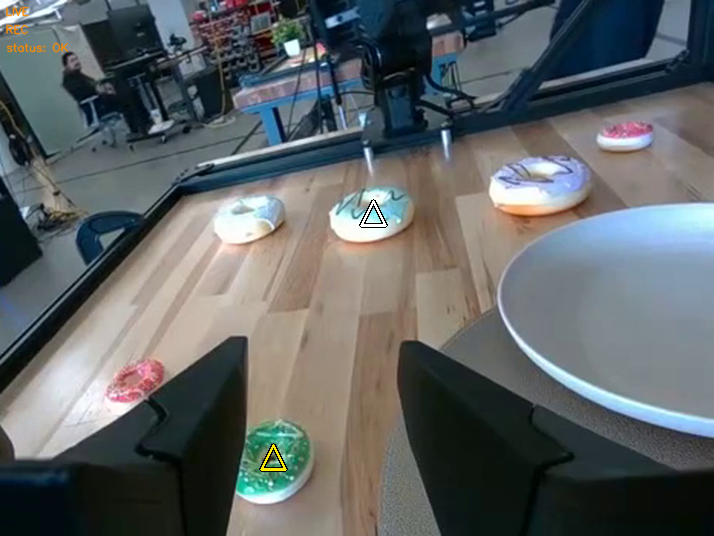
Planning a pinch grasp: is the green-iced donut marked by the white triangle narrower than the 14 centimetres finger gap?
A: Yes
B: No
A
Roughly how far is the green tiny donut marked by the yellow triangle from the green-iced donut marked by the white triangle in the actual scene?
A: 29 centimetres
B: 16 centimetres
A
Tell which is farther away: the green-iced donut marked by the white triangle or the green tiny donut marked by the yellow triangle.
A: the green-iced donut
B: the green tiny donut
A
